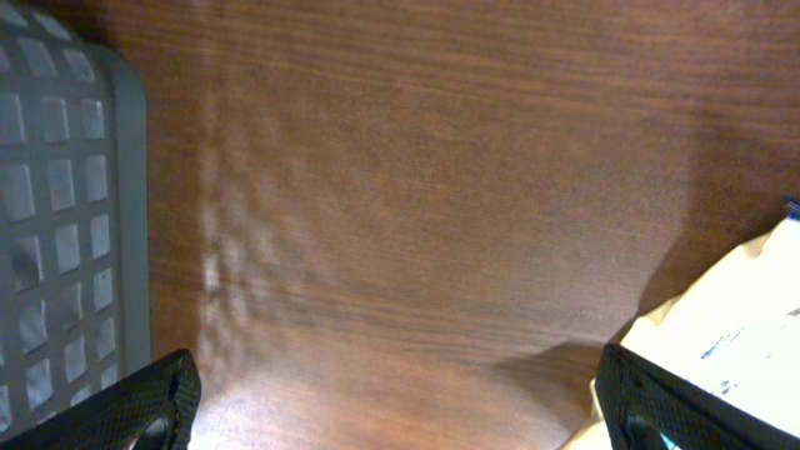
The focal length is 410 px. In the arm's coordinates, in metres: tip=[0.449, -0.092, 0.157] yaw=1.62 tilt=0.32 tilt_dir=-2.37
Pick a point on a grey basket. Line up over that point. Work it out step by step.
Grey basket: pixel (73, 111)
Spot straight below the gripper: (454, 224)
Gap right in the image ≈ -0.202 m
Gap up in the image ≈ 0.064 m
Image right, in the arm's axes = (cos(yaw), sin(yaw)) = (cos(1.62), sin(1.62)) = (-0.049, 0.999)
Image up, in the arm's axes = (-sin(yaw), cos(yaw)) = (-0.999, -0.049)
Move = gap right · image right + gap up · image up = -0.202 · (-0.049, 0.999) + 0.064 · (-0.999, -0.049) = (-0.054, -0.205) m
New position = tip + move = (0.449, -0.092) + (-0.054, -0.205) = (0.395, -0.297) m
Distance to move = √((-0.054)² + (-0.205)²) = 0.212 m
Already lined up (within 0.02 m)? 0.212 ≥ 0.02, so no
